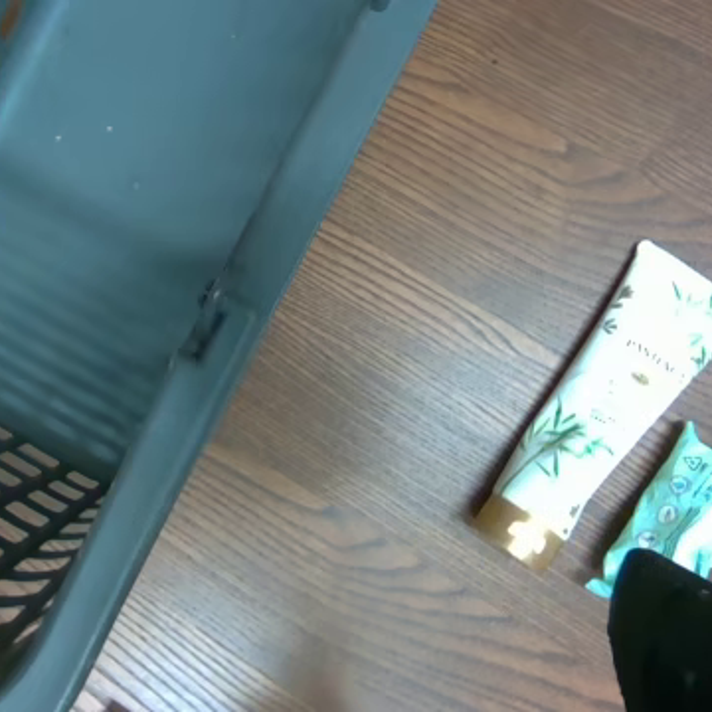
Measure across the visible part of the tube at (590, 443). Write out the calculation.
Actual span ≈ 21.2 cm
Edge pixels: (518, 559), (697, 274)
Span in pixels = √((697 − 518)² + (559 − 274)²) = 337 px
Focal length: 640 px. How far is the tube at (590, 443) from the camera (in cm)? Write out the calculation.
Depth = focal length × actual span ÷ span in pixels = 640 × 21.2 ÷ 337 = 40.3 cm
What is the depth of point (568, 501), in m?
0.373
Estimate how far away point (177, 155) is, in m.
0.447
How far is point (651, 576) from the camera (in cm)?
8.4
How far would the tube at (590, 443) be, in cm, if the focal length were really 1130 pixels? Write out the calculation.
Depth = focal length × actual span ÷ span in pixels = 1130 × 21.2 ÷ 337 = 71.1 cm
